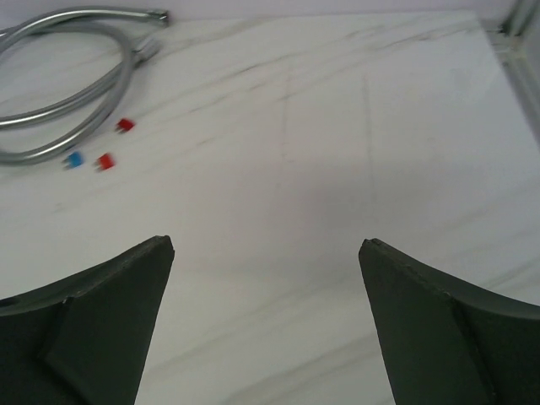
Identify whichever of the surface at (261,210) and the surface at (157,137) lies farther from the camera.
the surface at (157,137)
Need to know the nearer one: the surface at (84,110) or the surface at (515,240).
the surface at (515,240)
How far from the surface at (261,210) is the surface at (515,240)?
roughly 22.5 cm
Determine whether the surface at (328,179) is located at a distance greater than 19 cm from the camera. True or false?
true
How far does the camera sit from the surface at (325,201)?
roughly 31.5 cm
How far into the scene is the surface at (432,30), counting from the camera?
roughly 43.4 cm
